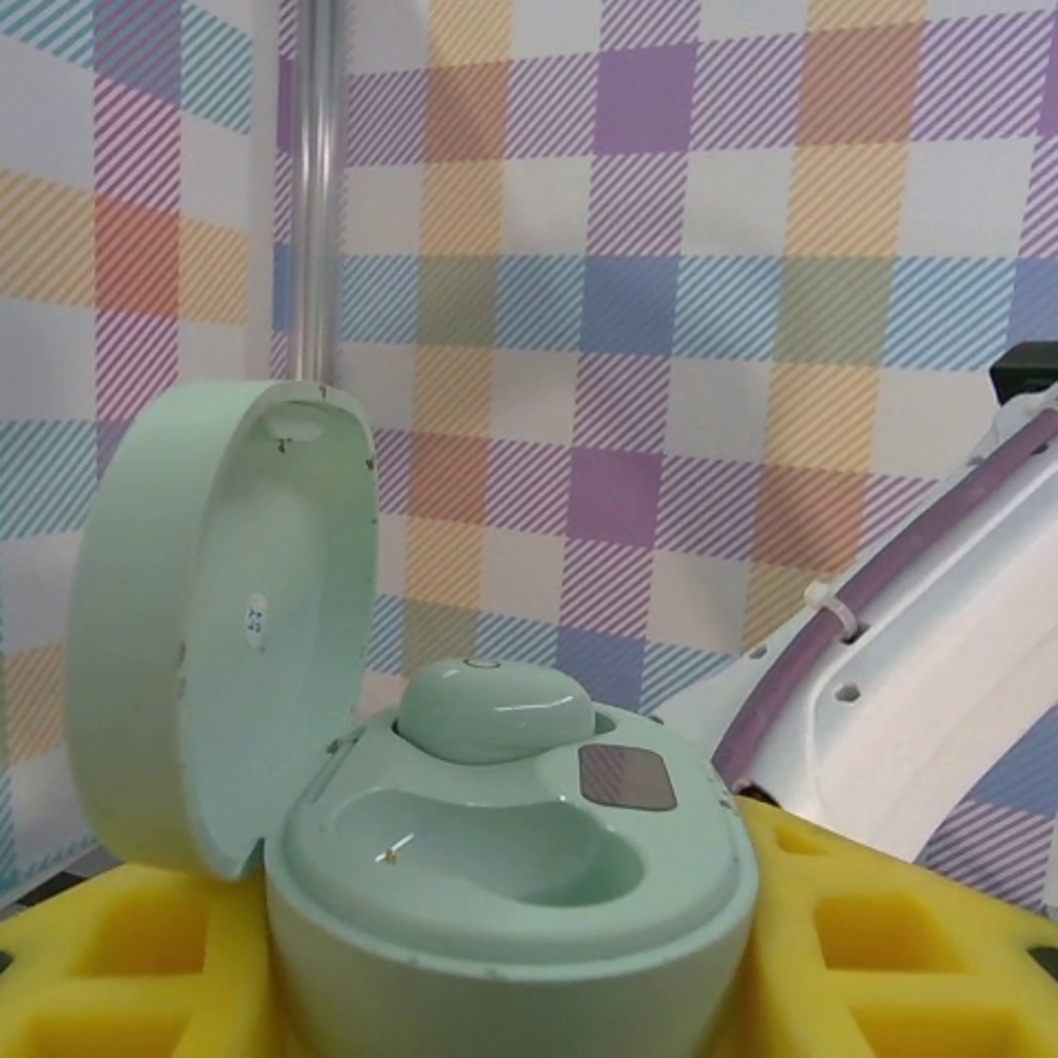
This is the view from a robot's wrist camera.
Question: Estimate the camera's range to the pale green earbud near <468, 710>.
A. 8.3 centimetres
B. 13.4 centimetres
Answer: A

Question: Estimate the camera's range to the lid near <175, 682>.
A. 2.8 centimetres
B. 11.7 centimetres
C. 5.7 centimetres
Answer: C

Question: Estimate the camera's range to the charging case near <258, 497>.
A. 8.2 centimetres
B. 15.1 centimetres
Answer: A

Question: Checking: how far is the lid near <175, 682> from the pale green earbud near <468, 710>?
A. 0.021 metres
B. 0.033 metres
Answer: B

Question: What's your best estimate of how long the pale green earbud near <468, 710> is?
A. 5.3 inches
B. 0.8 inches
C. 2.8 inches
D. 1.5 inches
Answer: B

